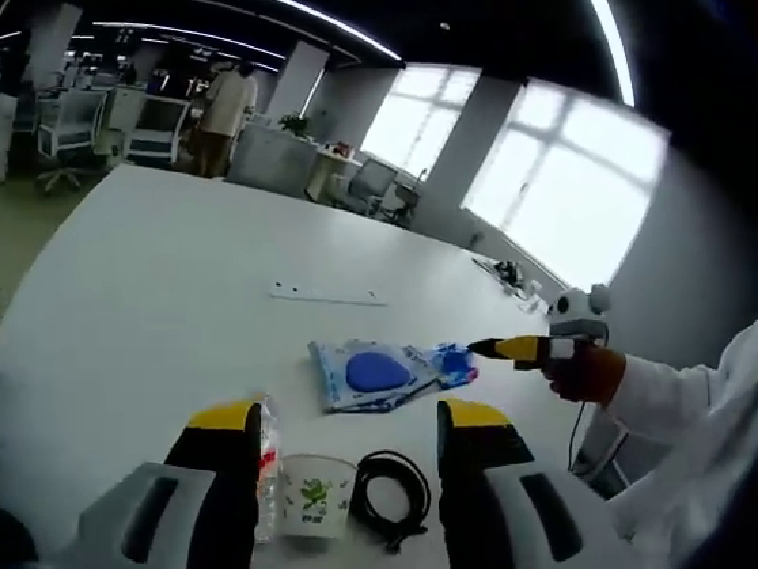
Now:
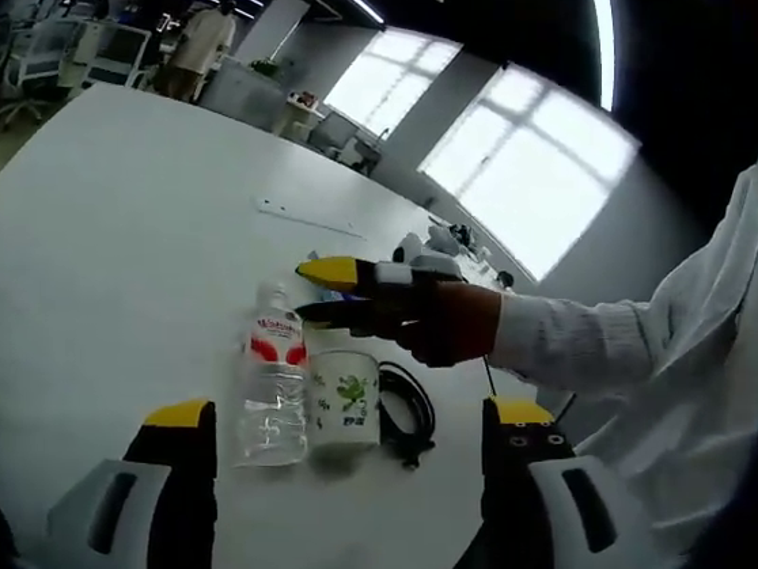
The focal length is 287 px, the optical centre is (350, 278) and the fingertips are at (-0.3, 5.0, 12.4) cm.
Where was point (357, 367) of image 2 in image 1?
[323, 471]
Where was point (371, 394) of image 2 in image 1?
[336, 495]
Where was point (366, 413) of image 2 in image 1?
[325, 513]
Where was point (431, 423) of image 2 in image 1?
[424, 507]
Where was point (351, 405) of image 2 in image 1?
[311, 505]
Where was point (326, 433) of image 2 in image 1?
[288, 526]
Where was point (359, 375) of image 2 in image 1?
[323, 479]
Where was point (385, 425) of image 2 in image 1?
[364, 517]
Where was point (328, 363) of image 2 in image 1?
[297, 465]
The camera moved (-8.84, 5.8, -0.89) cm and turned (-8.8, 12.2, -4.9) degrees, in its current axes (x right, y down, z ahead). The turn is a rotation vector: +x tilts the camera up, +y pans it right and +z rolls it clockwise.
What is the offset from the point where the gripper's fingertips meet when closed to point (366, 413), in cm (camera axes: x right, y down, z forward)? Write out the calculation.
Match in image 1: (325, 513)
Lens distortion: too large to triangulate
Depth ≈ 20.6 cm
Right of the camera ≈ 1.3 cm
Down from the camera ≈ 10.5 cm
Offset = (right, down, depth) - fingertips = (1.3, 10.5, 20.6) - (-0.3, 5.0, 12.4) = (1.6, 5.5, 8.2) cm
Between the fingers? no
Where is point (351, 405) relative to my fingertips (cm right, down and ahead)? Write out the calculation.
Match in image 1: (311, 505)
Lens distortion: too large to triangulate
Depth ≈ 20.5 cm
Right of the camera ≈ 0.1 cm
Down from the camera ≈ 9.7 cm
Offset = (right, down, depth) - fingertips = (0.1, 9.7, 20.5) - (-0.3, 5.0, 12.4) = (0.4, 4.7, 8.1) cm
Between the fingers? no
